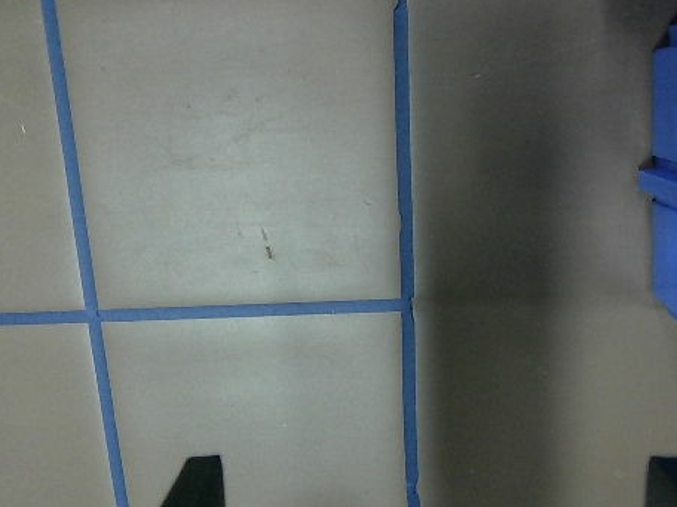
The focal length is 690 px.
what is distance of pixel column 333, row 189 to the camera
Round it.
49 cm
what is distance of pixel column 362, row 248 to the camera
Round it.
50 cm
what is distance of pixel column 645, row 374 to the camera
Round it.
51 cm
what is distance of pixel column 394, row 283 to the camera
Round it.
51 cm
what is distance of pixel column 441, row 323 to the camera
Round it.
51 cm
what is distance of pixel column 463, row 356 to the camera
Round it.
52 cm
